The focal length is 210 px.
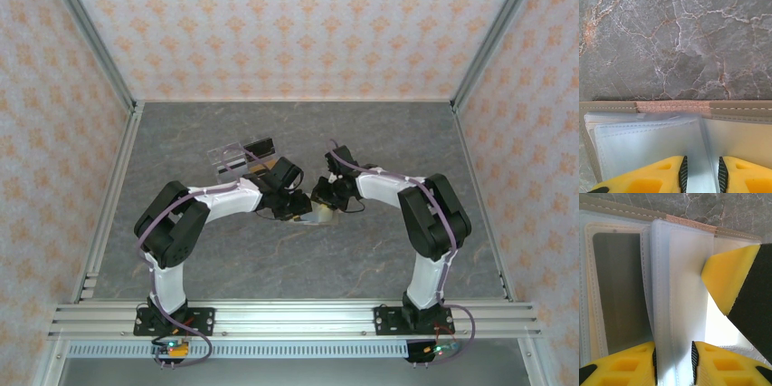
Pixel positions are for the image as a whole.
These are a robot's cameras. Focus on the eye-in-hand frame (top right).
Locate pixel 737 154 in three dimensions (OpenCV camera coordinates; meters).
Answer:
(0.026, 0.025, 0.085)

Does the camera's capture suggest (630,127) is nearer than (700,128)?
No

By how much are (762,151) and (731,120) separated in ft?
0.056

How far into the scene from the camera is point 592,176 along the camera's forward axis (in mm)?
182

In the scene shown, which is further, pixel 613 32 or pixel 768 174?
pixel 613 32

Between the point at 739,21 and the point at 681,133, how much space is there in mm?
54

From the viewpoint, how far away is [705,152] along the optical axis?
0.305 ft

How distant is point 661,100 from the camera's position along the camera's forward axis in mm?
106

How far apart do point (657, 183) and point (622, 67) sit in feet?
0.219

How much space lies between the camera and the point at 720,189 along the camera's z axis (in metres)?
0.095

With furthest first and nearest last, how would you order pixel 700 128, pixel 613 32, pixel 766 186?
pixel 613 32 > pixel 700 128 > pixel 766 186

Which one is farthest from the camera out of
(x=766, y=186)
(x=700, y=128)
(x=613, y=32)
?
(x=613, y=32)

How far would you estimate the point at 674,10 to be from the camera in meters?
0.085

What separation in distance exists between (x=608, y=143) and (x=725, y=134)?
0.279 ft

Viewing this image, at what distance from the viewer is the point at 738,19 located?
2.77 inches

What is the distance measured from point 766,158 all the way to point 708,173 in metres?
0.030

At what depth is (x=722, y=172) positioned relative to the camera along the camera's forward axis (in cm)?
8.2

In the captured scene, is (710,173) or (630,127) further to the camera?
(630,127)

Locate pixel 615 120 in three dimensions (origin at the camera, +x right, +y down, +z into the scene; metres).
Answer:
(-0.035, 0.014, 0.127)

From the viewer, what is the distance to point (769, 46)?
0.067 meters

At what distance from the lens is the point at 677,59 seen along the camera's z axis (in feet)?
0.303

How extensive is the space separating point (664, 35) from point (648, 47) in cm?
1.1

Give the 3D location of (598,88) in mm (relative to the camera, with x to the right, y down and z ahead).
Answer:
(-48, -5, 135)
